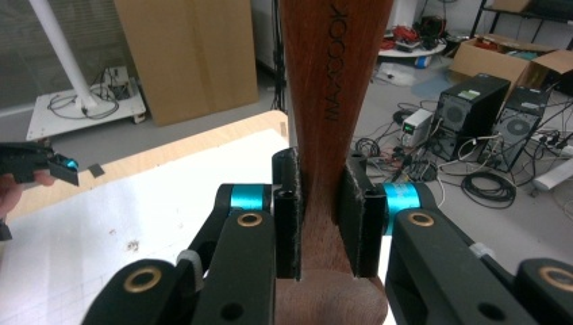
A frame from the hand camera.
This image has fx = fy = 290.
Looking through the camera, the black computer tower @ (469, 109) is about 1.39 m away.
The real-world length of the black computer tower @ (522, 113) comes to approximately 0.44 m.
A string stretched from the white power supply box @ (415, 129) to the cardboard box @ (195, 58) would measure 1.35 m.
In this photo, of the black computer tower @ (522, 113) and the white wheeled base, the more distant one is the white wheeled base.
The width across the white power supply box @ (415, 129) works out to 0.15 m.
